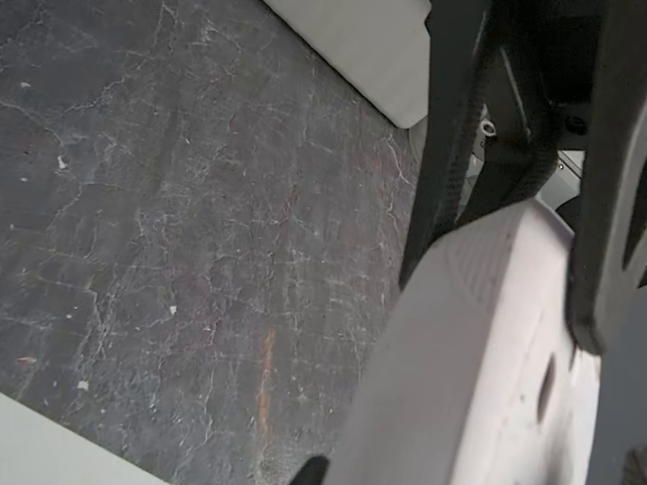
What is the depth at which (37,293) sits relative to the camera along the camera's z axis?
0.310 m

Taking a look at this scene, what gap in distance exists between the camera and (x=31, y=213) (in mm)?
324

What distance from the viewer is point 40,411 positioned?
291mm

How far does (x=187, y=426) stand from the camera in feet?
1.037

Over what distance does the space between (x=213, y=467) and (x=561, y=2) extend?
0.893ft

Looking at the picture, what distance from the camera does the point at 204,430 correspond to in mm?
319

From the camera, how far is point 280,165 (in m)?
0.425

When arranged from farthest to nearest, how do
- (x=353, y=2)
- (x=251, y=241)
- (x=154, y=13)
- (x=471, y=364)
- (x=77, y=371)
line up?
(x=353, y=2) > (x=154, y=13) > (x=251, y=241) > (x=77, y=371) > (x=471, y=364)

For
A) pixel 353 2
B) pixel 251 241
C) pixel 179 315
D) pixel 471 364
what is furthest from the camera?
pixel 353 2

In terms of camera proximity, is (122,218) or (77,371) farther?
(122,218)

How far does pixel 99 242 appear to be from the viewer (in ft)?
1.096

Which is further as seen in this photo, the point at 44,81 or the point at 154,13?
the point at 154,13

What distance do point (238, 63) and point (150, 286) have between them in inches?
7.45

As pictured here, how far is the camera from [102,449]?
293 millimetres

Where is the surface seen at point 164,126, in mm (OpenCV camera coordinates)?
(-96, -72, 387)

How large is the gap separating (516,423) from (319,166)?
1.249ft

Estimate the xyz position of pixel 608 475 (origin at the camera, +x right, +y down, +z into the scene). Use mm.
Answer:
(259, 202, 469)

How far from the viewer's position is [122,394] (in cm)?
30.9

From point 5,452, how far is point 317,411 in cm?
14.6

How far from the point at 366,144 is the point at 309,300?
6.51 inches

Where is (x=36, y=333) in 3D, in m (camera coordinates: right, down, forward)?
(-0.124, 0.036, 0.303)

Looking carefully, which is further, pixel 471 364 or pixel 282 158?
pixel 282 158

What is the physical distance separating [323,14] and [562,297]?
0.433 m
